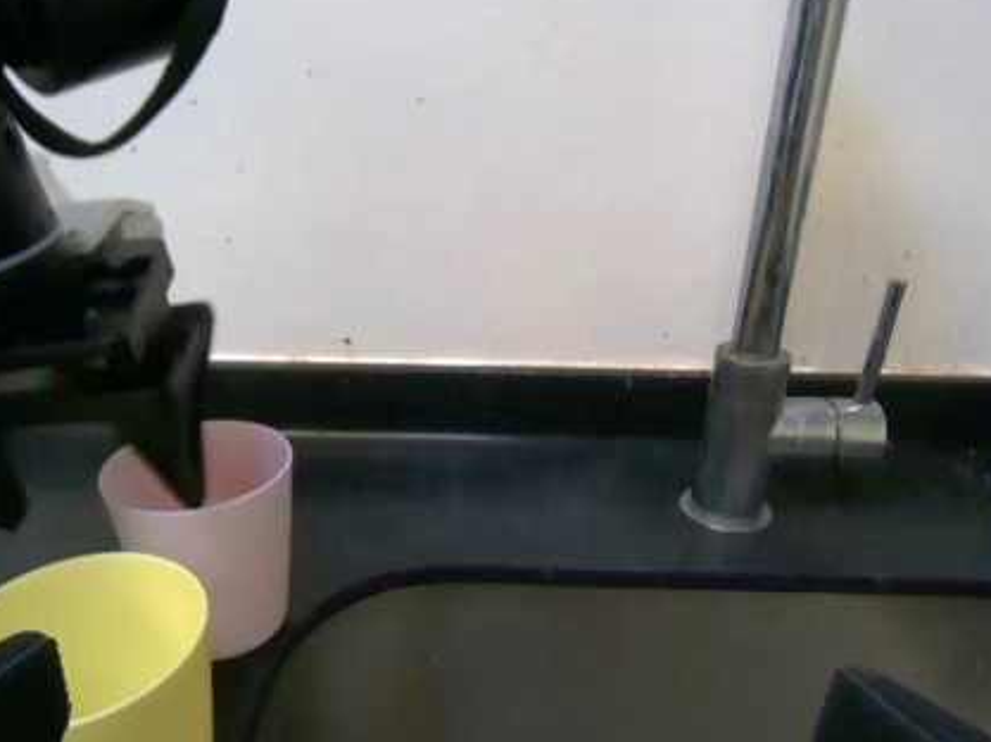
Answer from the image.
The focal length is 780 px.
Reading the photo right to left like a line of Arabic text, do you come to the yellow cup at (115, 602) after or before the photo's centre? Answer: after
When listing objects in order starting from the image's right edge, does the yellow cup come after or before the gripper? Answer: after
